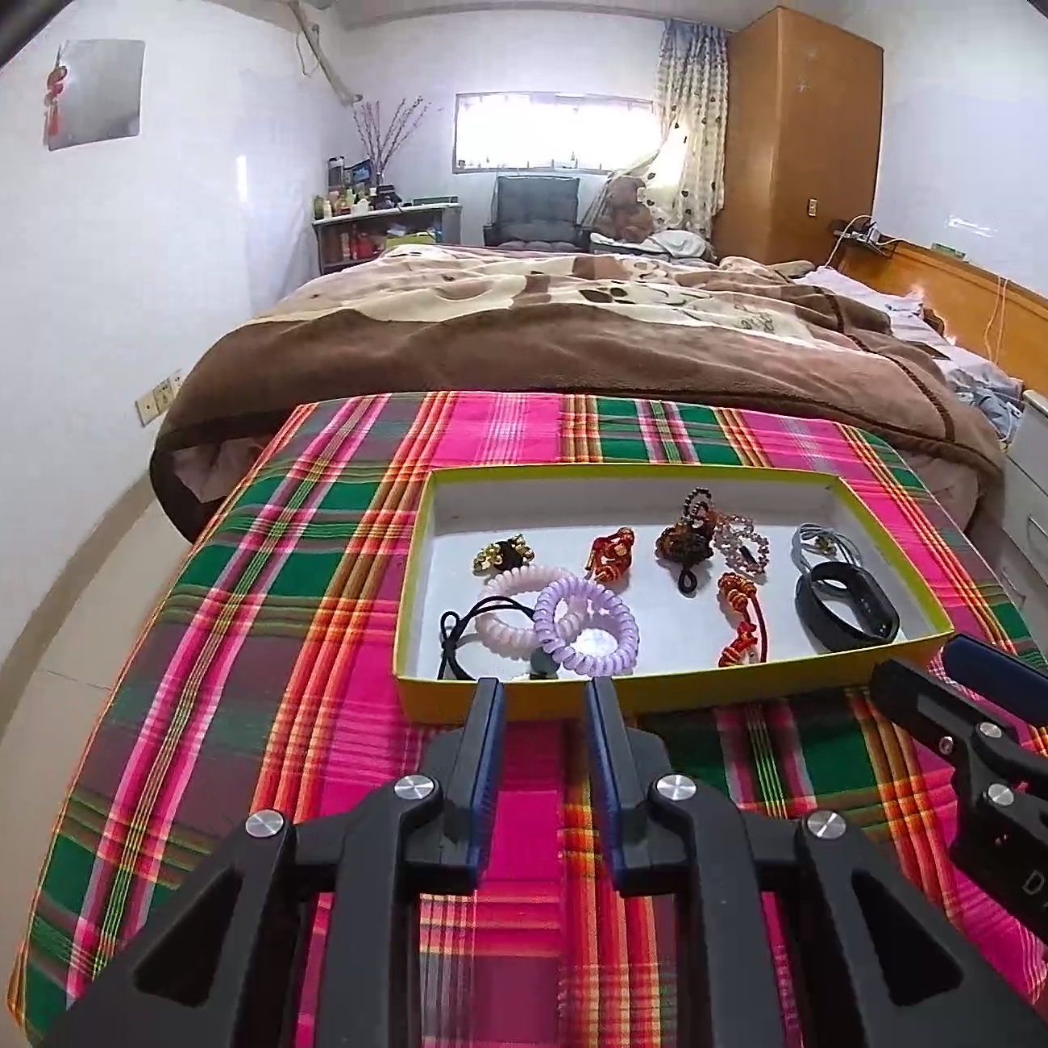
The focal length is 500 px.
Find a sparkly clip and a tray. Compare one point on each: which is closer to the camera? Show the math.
Sparkly clip: pixel (504, 555), depth: about 26.4 cm
Tray: pixel (562, 507), depth: about 30.5 cm
Compare the depths: 26.4 < 30.5
Closer: sparkly clip
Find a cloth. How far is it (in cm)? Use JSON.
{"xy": [253, 696], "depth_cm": 19.8}
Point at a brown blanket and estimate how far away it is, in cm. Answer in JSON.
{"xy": [418, 318], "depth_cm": 78.1}
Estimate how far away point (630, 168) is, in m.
2.10
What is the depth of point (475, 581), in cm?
26.2
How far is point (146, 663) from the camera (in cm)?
19.9
